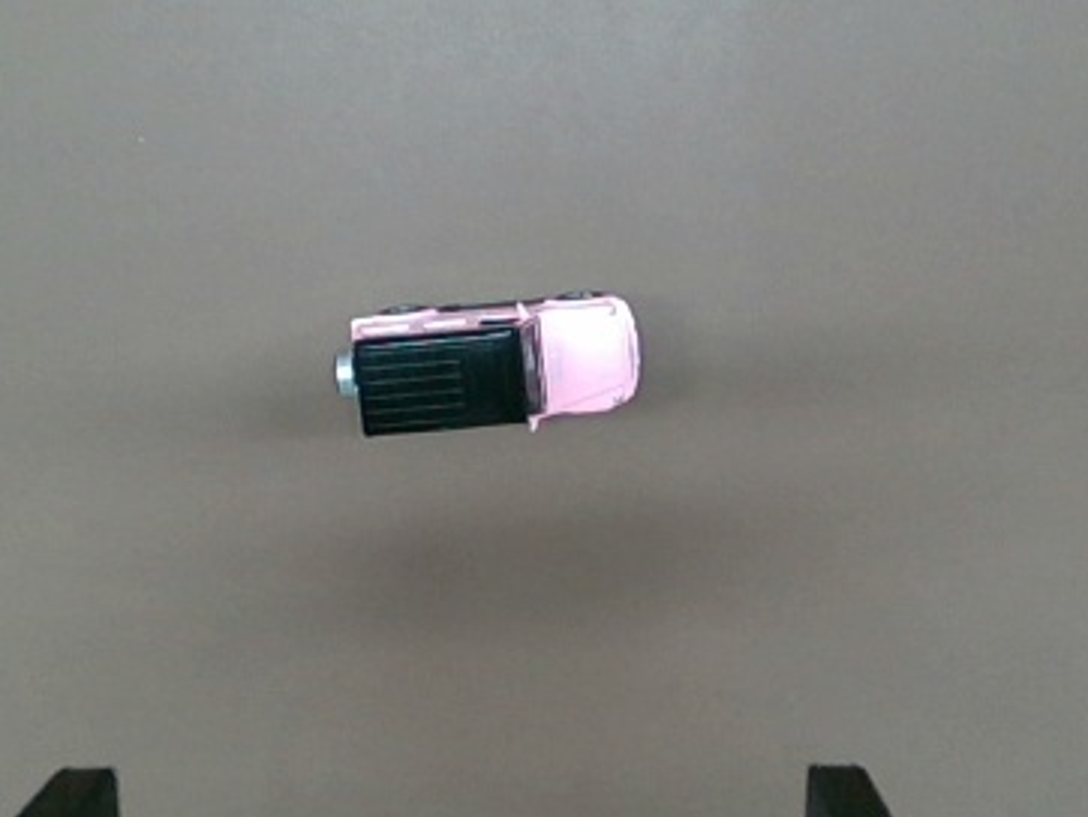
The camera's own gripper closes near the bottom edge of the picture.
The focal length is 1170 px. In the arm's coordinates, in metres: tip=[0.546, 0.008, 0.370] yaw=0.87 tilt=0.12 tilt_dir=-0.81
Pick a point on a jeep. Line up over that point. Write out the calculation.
Jeep: pixel (488, 367)
Spot straight below the gripper: (524, 330)
Offset right in the image ~ -0.015 m
Offset up in the image ~ -0.015 m
Image right, in the arm's axes = (cos(yaw), sin(yaw)) = (cos(0.87), sin(0.87)) = (0.645, 0.764)
Image up, in the arm's axes = (-sin(yaw), cos(yaw)) = (-0.764, 0.645)
Move = offset right * image right + offset up * image up = -0.015 * (0.645, 0.764) + (-0.015) * (-0.764, 0.645) = (0.002, -0.021) m
Target = tip + move = (0.546, 0.008) + (0.002, -0.021) = (0.548, -0.013) m
Distance to move = sqrt(0.002**2 + (-0.021)**2) = 0.021 m
Lined up before the move (within 0.02 m)? 0.021 >= 0.02, so no
